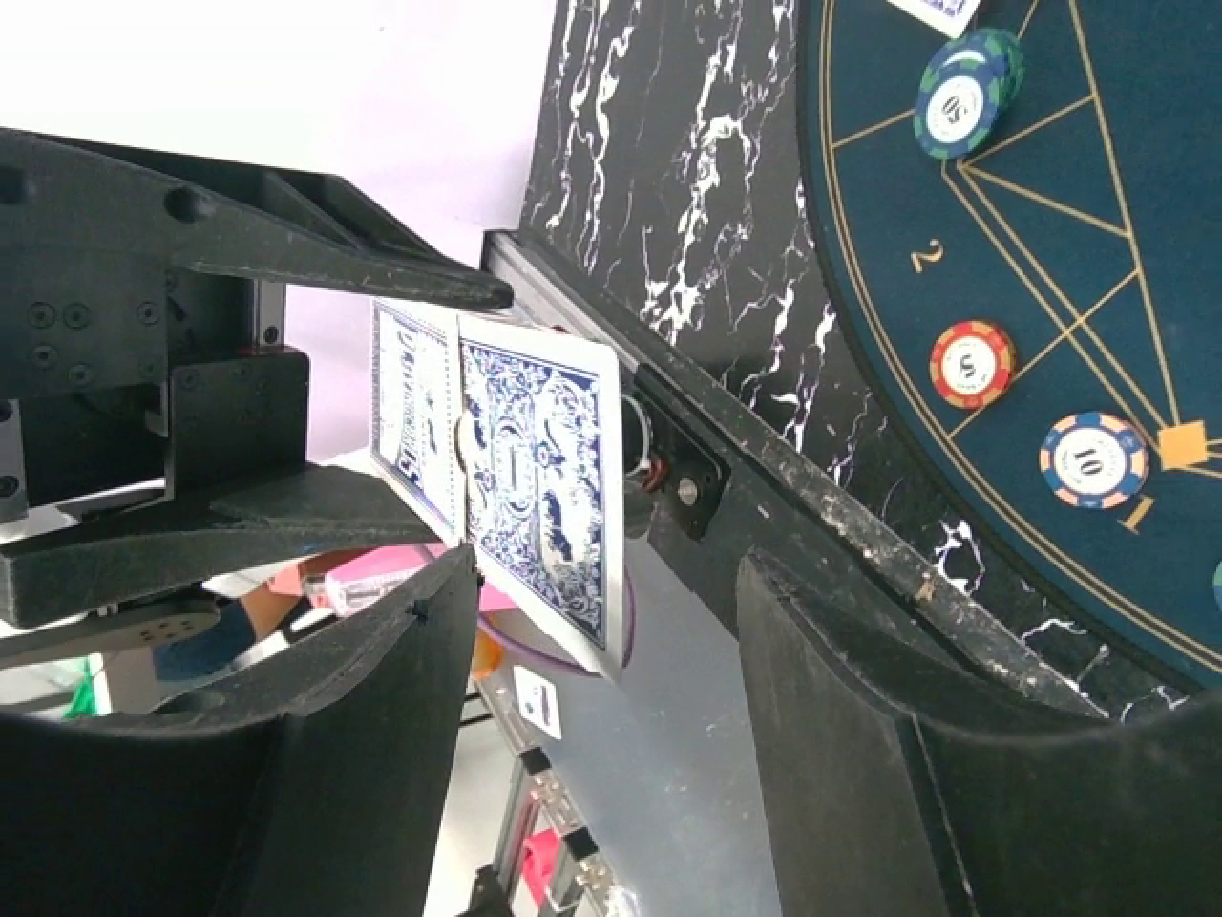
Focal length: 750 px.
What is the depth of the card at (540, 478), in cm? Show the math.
Physical span ≈ 6.5 cm
Endpoints: (537, 329), (544, 631)
Apparent span = √((544 - 537)² + (631 - 329)²) = 302 px
Distance from the camera = focal length · physical span / apparent span = 750 · 6.5 / 302 = 16.1 cm
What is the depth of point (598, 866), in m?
0.79
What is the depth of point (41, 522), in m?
0.20
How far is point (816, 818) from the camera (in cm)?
9.0
